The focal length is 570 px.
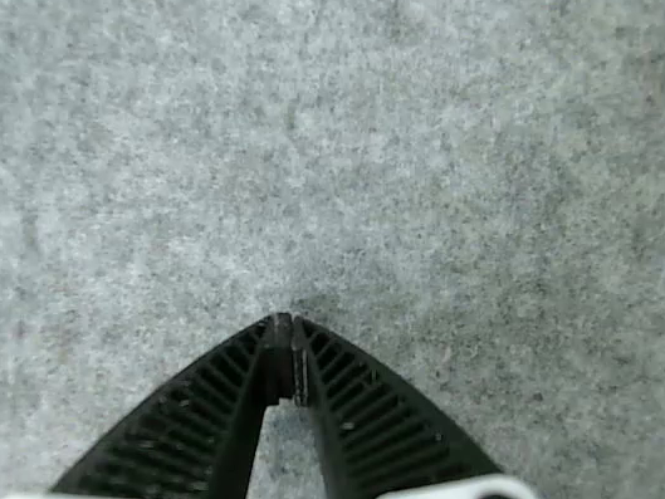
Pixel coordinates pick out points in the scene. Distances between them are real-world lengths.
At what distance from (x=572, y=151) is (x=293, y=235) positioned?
0.072 metres

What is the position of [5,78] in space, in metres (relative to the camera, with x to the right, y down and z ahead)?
(-0.095, -0.050, 0.163)

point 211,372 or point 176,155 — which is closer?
point 211,372

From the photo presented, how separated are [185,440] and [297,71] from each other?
0.098 m

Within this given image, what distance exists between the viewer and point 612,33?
0.139m

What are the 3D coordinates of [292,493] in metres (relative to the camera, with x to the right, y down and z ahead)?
(-0.011, 0.068, 0.160)

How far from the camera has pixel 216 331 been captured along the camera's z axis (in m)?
0.154

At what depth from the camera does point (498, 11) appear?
0.142 meters

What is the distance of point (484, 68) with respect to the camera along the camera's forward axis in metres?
0.143

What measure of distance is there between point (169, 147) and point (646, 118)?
12.1cm

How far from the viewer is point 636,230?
5.45 inches

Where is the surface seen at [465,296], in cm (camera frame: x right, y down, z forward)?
(3.3, 1.2, 14.4)

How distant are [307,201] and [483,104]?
0.050 m

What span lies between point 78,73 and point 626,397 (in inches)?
6.56

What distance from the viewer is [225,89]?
0.154 meters

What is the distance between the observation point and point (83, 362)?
159 mm

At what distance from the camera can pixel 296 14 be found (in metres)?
0.151

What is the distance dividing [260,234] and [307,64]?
47mm

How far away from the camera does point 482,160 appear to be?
143 mm
